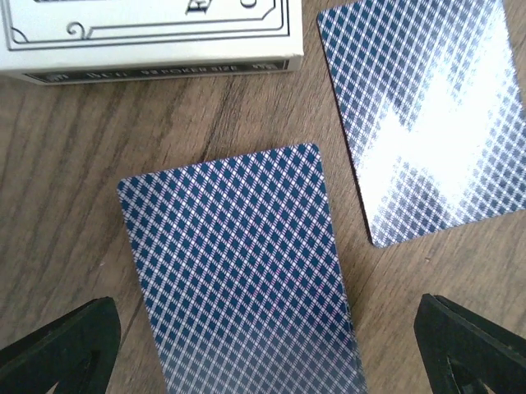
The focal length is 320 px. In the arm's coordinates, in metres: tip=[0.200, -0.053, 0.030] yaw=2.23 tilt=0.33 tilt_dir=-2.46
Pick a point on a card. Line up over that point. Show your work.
Card: at (231, 234)
Where the gripper would land: (268, 300)
Gap right in the picture ≈ -0.012 m
Gap up in the picture ≈ 0.022 m
Picture right, in the arm's axes = (cos(yaw), sin(yaw)) = (cos(2.23), sin(2.23)) = (-0.612, 0.790)
Picture up, in the arm's axes = (-sin(yaw), cos(yaw)) = (-0.790, -0.612)
Move = gap right × picture right + gap up × picture up = -0.012 × (-0.612, 0.790) + 0.022 × (-0.790, -0.612) = (-0.010, -0.023) m
Goal = tip + move = (0.200, -0.053) + (-0.010, -0.023) = (0.190, -0.076) m
Distance to move = √((-0.010)² + (-0.023)²) = 0.025 m
Lined up before moving (within 0.02 m)? 0.025 ≥ 0.02, so no
